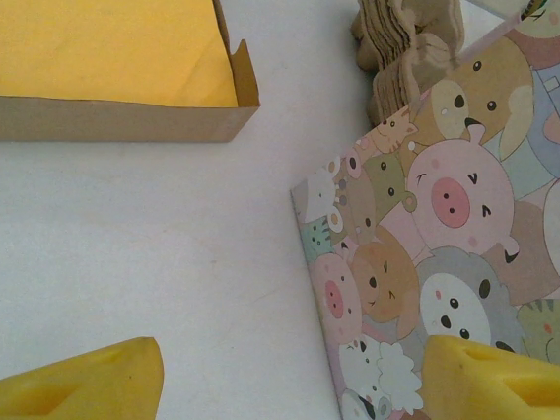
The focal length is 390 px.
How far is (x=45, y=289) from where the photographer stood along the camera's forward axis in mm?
236

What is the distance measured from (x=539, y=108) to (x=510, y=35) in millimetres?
37

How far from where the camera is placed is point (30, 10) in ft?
0.859

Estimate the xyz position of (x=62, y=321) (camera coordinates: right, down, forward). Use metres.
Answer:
(-0.132, 0.068, 0.236)

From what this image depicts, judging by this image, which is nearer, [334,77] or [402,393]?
[402,393]

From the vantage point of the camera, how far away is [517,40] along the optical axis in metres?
0.169

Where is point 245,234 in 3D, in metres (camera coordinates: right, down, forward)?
(-0.027, 0.019, 0.313)

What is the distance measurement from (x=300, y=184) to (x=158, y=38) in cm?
16.2

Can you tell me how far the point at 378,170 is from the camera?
9.73 inches

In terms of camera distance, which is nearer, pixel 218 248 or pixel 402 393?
pixel 402 393

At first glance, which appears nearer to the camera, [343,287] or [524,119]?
[524,119]

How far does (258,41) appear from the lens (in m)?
0.380

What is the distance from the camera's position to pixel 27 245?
9.37 inches

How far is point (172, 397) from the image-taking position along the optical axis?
253mm

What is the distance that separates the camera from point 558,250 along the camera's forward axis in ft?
0.524

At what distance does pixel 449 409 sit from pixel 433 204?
0.148 m

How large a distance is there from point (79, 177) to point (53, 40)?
9.5cm

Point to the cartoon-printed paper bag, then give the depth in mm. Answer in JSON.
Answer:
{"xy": [462, 224], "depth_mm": 197}
